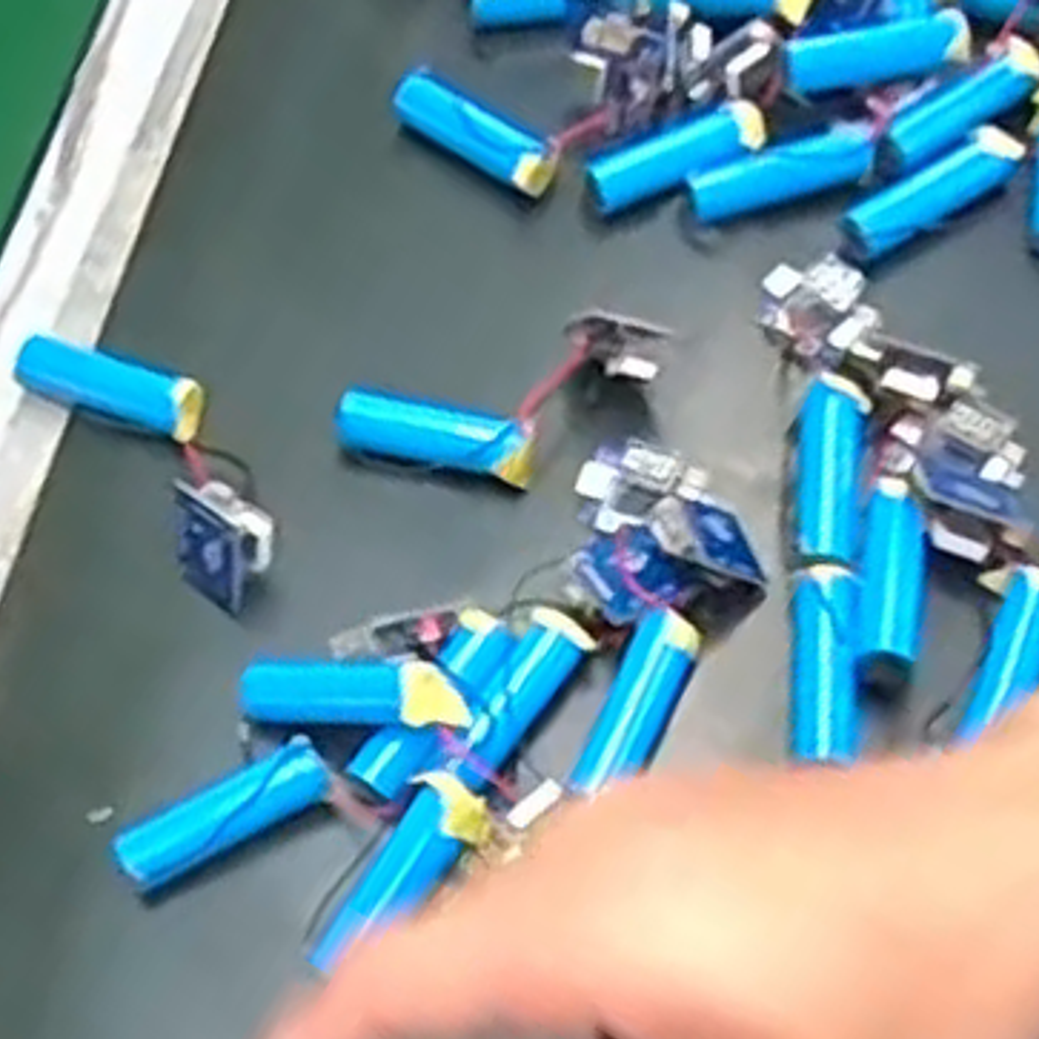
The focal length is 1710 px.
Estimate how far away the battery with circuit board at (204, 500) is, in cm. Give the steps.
Edges: (32, 334), (249, 589)
Real size ~ 8.6 cm
Size in pixels = sqrt((249 - 32)**2 + (589 - 334)**2) = 335 px
Distance from the camera = focal length * real size / size in pixels = 1710 * 8.6 / 335 = 43.9 cm
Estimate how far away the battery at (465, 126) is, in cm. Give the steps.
Edges: (395, 88), (553, 178)
Real size ~ 5.2 cm
Size in pixels = sqrt((553 - 395)**2 + (178 - 88)**2) = 182 px
Distance from the camera = focal length * real size / size in pixels = 1710 * 5.2 / 182 = 48.9 cm
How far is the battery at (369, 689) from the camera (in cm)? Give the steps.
Edges: (238, 692), (463, 694)
Real size ~ 5.2 cm
Size in pixels = sqrt((463 - 238)**2 + (694 - 692)**2) = 225 px
Distance from the camera = focal length * real size / size in pixels = 1710 * 5.2 / 225 = 39.5 cm
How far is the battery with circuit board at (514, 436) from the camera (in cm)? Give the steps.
Edges: (338, 445), (672, 334)
Real size ~ 9.0 cm
Size in pixels = sqrt((672 - 338)**2 + (445 - 334)**2) = 352 px
Distance from the camera = focal length * real size / size in pixels = 1710 * 9.0 / 352 = 43.7 cm
